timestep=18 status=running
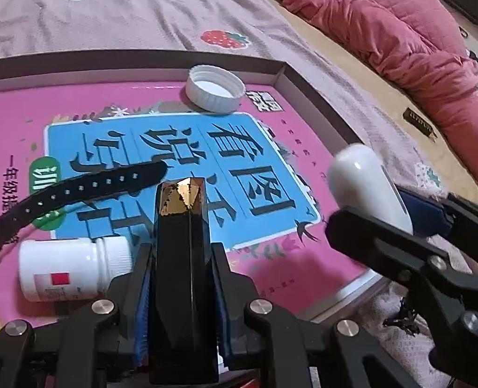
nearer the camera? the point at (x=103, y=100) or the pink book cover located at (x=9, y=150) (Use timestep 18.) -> the pink book cover located at (x=9, y=150)
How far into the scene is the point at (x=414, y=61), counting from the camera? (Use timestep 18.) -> approx. 0.587 metres
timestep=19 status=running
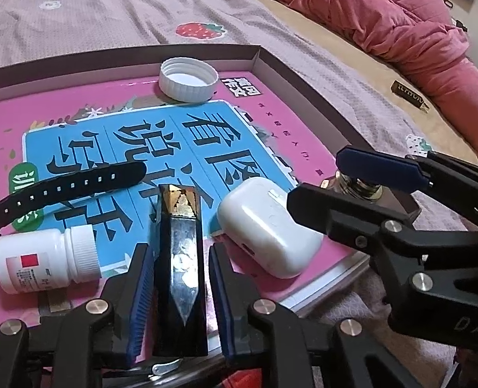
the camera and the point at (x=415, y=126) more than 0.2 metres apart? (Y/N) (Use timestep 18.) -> Y
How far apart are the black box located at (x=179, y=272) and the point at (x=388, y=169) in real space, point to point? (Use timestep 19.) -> approx. 0.128 metres
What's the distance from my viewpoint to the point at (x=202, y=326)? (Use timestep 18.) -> approx. 0.091 metres
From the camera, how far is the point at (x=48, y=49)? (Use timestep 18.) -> approx. 0.220 metres
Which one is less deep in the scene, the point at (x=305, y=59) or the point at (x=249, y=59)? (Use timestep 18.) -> the point at (x=249, y=59)
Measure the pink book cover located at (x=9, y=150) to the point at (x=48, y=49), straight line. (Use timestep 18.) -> approx. 0.160 metres
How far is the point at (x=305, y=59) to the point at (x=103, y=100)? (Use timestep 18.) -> approx. 0.353 metres
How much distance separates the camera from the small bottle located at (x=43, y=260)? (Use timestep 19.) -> approx. 0.093 metres
